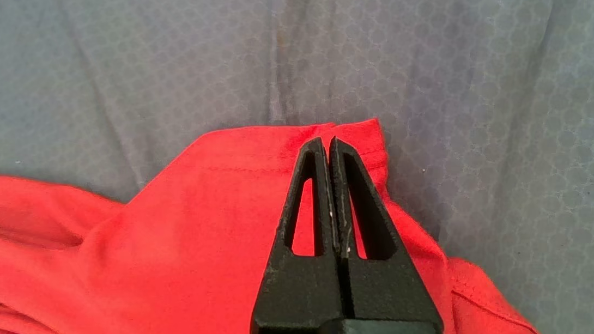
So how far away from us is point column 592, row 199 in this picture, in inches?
5.4 in.

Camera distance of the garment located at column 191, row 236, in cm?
16.8 cm.

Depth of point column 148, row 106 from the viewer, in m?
0.193 m.

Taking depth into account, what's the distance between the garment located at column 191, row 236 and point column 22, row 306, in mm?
104 mm.

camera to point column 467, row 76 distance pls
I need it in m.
0.147 m.

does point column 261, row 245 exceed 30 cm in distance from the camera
Nope.

